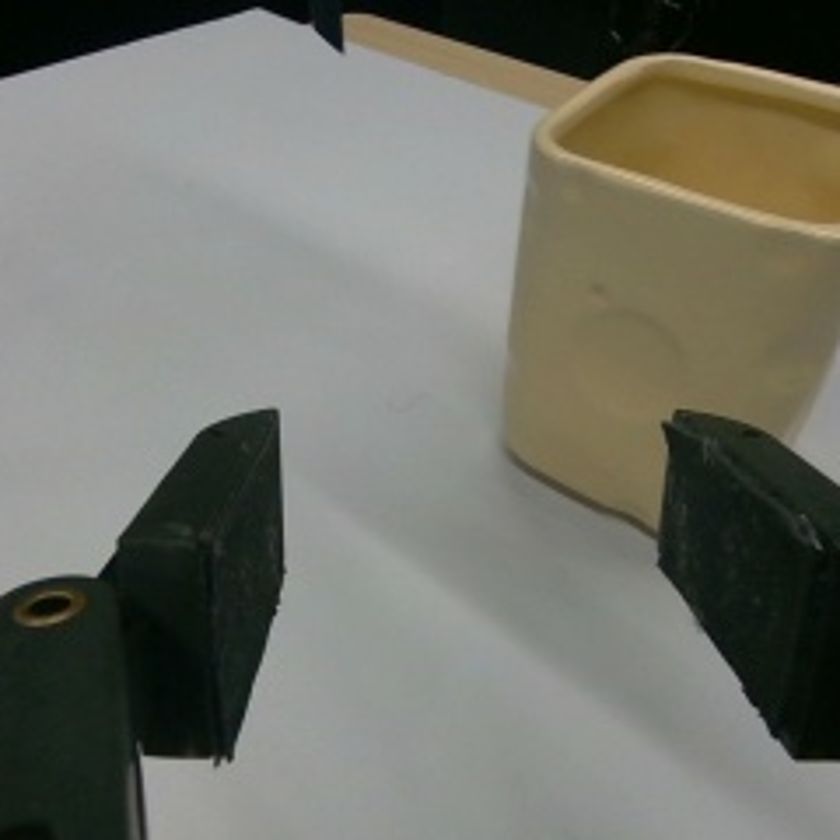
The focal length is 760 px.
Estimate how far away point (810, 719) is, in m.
0.074
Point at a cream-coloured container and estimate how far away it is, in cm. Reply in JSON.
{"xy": [726, 173], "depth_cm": 22.4}
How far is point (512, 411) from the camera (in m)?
0.234
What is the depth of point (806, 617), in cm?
7.2
